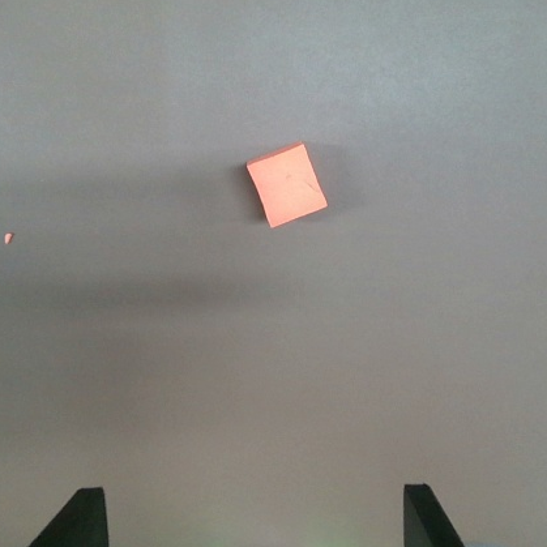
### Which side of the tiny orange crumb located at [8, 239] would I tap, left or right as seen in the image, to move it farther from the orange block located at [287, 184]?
right

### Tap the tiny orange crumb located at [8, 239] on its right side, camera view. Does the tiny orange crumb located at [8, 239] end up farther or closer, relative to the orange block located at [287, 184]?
farther

